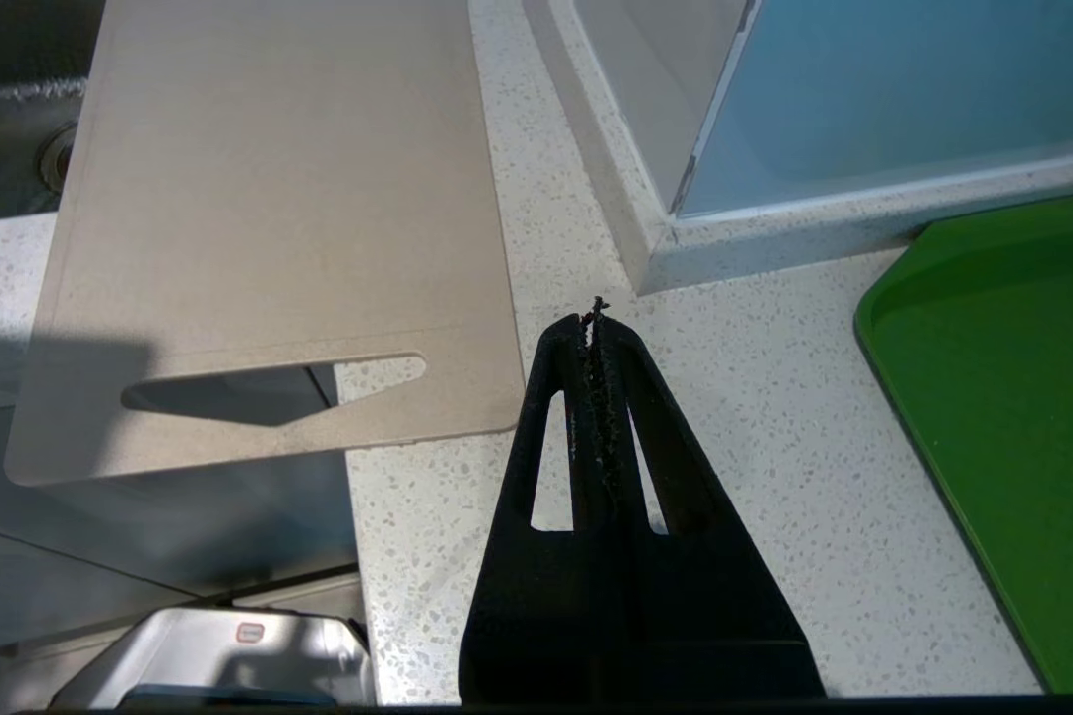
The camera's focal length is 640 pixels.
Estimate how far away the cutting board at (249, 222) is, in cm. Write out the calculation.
True size ≈ 24.7 cm
Edges: (53, 245), (493, 194)
Size in the image = √((493 - 53)² + (245 - 194)²) = 443 px
Depth = focal length · true size / size in the image = 640 · 24.7 / 443 = 35.7 cm
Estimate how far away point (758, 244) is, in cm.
35.4
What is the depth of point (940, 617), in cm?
29.7
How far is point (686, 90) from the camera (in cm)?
29.0
